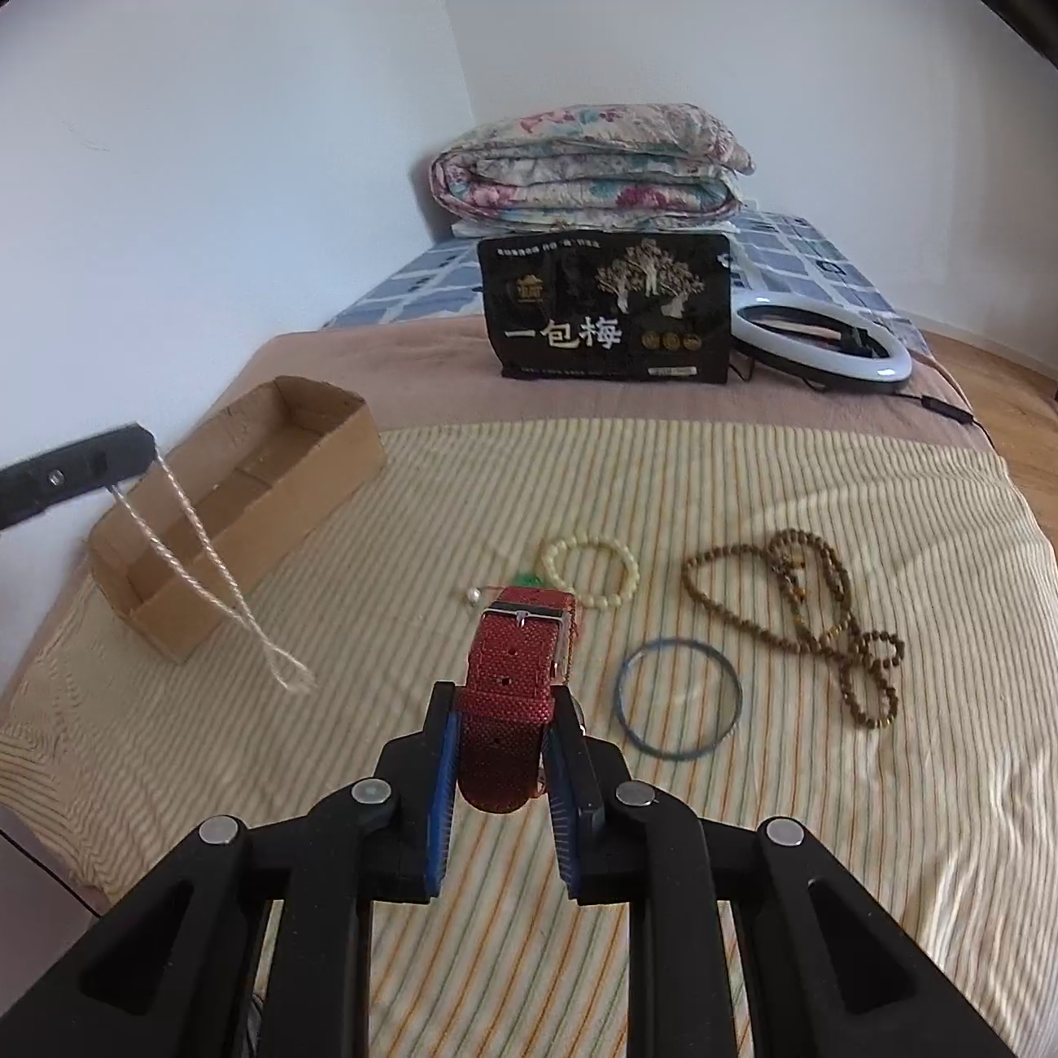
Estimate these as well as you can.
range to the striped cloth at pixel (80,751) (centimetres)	28.3
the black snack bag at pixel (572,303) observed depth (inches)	16.5
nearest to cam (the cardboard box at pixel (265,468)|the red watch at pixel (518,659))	red watch
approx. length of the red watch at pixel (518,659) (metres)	0.056
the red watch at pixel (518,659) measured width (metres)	0.020
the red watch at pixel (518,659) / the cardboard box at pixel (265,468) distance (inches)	16.7
